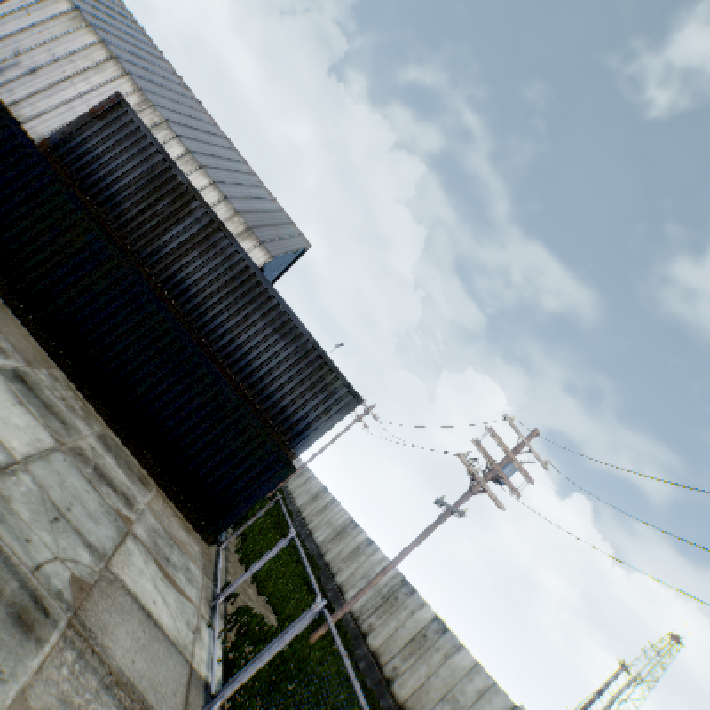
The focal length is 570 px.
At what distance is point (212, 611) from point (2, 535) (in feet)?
18.9

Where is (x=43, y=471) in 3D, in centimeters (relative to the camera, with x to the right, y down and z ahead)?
(-491, 182, 869)

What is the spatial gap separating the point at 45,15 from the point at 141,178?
1322 inches

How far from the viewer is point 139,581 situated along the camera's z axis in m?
9.00

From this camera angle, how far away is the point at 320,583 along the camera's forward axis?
31200mm

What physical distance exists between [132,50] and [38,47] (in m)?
8.36

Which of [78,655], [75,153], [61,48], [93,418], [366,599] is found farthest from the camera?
[61,48]

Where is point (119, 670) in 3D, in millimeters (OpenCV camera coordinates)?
(-2808, 3726, 6627)

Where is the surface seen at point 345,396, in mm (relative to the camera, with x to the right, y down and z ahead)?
(-382, 1322, 18200)

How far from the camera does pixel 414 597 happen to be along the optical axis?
23.9 metres

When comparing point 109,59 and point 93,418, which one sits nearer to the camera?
point 93,418

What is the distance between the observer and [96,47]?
40730 mm

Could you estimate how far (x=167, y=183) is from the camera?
679 inches

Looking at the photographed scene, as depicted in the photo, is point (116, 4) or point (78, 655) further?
point (116, 4)

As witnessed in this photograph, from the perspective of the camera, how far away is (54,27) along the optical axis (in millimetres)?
39782

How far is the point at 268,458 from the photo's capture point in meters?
15.1

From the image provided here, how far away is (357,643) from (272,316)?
14.7m

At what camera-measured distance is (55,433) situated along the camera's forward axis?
10388 mm

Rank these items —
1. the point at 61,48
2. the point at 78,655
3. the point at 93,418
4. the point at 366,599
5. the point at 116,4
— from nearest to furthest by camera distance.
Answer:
the point at 78,655 < the point at 93,418 < the point at 366,599 < the point at 61,48 < the point at 116,4

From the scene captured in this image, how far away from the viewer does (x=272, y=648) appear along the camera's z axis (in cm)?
797

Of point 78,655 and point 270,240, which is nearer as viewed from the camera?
point 78,655

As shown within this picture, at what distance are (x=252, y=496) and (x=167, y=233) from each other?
8381mm

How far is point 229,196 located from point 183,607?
37.7 metres
